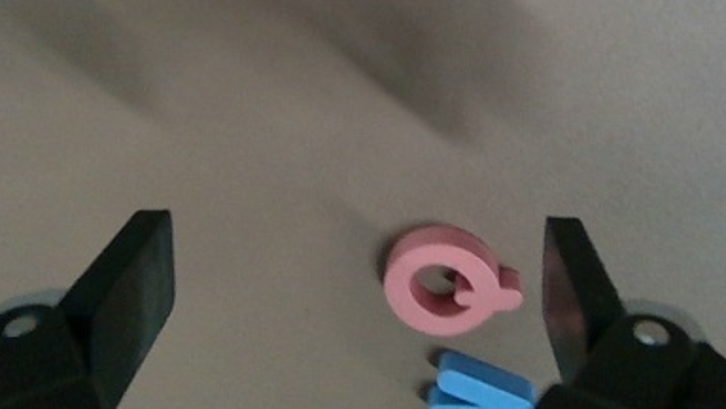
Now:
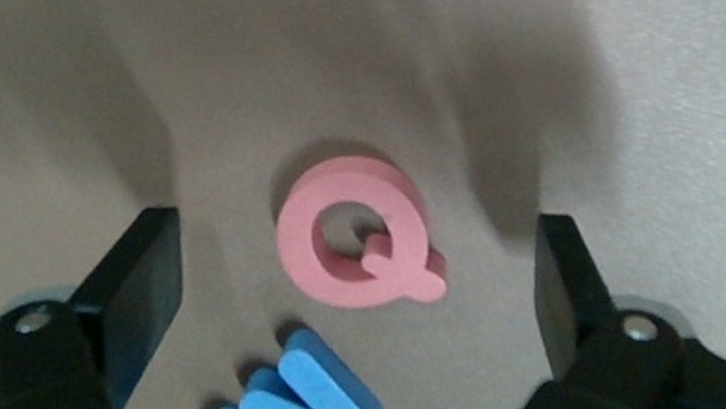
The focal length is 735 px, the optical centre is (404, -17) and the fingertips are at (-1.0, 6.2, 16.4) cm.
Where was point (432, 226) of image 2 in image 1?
[494, 252]
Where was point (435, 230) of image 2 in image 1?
[498, 252]
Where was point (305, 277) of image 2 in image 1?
[422, 324]
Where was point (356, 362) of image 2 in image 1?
[497, 359]
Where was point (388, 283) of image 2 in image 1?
[480, 306]
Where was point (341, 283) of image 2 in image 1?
[446, 318]
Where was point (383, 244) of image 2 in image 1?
[464, 283]
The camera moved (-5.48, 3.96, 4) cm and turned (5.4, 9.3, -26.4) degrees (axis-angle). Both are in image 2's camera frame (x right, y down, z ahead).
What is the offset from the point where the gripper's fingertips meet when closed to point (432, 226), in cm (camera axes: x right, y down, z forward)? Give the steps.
In image 1: (494, 252)
Lens distortion: small
With the camera's turn undone = (494, 252) rotated by (-5.4, -9.3, 26.4) degrees = (228, 319)
Parallax in x = 228 − 432 = -204 px
Pixels from centre = 228 − 404 = -176 px
Depth = (focal length × move right − pixels from centre × move ahead) / parallax = (735 × (-5.48) − (-176) × 4) / (-204) = (-4027.8 − (-704)) / (-204) = -3323.8 / (-204) = 16.3 cm
Right of the camera = (x − centre x) × depth / focal length = (432 − 404) × 16.3 / 735 = 0.6 cm
Down from the camera = (y − centre y) × depth / focal length = (226 − (-17)) × 16.3 / 735 = 5.4 cm
Offset = (right, down, depth) − fingertips = (0.6, 5.4, 16.3) − (-1.0, 6.2, 16.4) = (1.6, -0.8, -0.1) cm
Between the fingers? yes
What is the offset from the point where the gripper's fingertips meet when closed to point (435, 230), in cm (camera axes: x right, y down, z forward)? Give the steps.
In image 1: (498, 252)
Lens distortion: small
With the camera's turn undone = (498, 252) rotated by (-5.4, -9.3, 26.4) degrees = (232, 320)
Parallax in x = 232 − 435 = -203 px
Pixels from centre = 232 − 404 = -172 px
Depth = (focal length × move right − pixels from centre × move ahead) / parallax = (735 × (-5.48) − (-172) × 4) / (-203) = (-4027.8 − (-688)) / (-203) = -3339.8 / (-203) = 16.5 cm
Right of the camera = (x − centre x) × depth / focal length = (435 − 404) × 16.5 / 735 = 0.7 cm
Down from the camera = (y − centre y) × depth / focal length = (230 − (-17)) × 16.5 / 735 = 5.5 cm
Offset = (right, down, depth) − fingertips = (0.7, 5.5, 16.5) − (-1.0, 6.2, 16.4) = (1.7, -0.7, 0.1) cm
Between the fingers? yes
